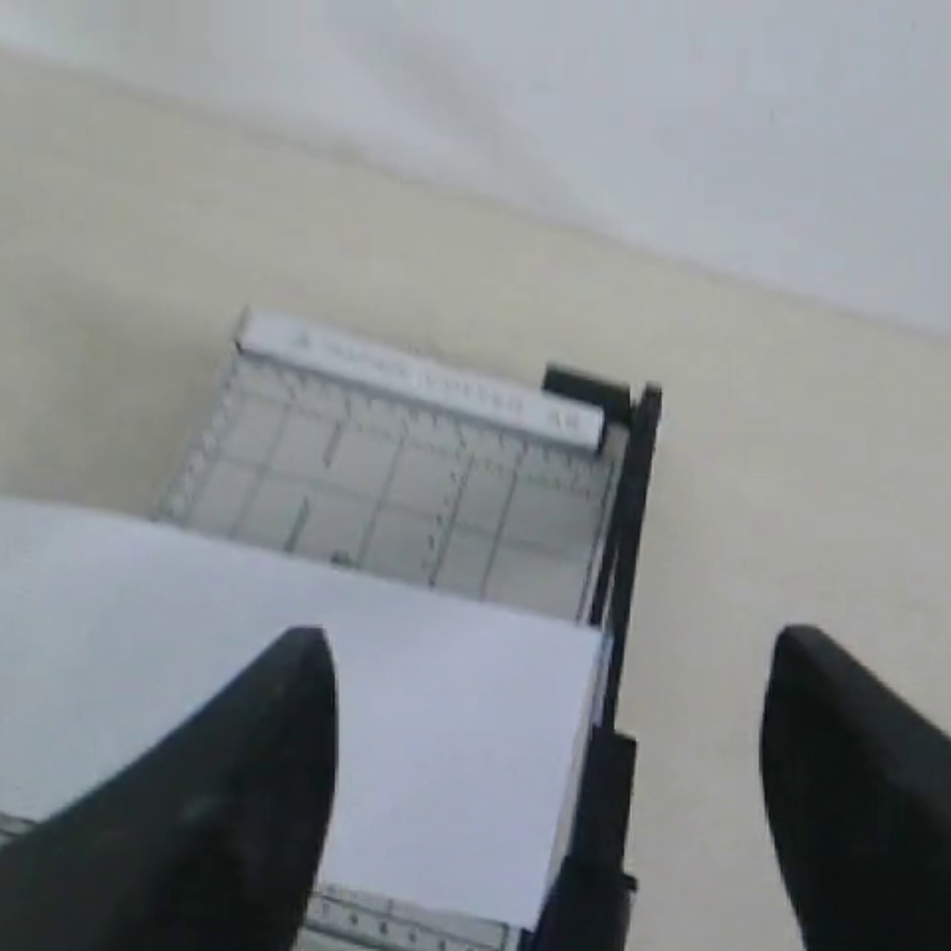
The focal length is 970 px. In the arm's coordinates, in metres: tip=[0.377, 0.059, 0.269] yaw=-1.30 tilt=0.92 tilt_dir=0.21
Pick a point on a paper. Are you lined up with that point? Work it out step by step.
Paper: at (82, 629)
Going straight down, the gripper lands at: (473, 926)
Offset right in the image ≈ -0.148 m
Offset up in the image ≈ 0.095 m
Image right, in the arm's axes = (cos(yaw), sin(yaw)) = (cos(-1.30), sin(-1.30)) = (0.267, -0.964)
Image up, in the arm's axes = (-sin(yaw), cos(yaw)) = (0.964, 0.267)
Move = offset right × image right + offset up × image up = -0.148 × (0.267, -0.964) + 0.095 × (0.964, 0.267) = (0.052, 0.168) m
New position = tip + move = (0.377, 0.059) + (0.052, 0.168) = (0.429, 0.227) m
Distance to move = √(0.052² + 0.168²) = 0.176 m
Lined up (within 0.02 m)? 0.176 ≥ 0.02, so no
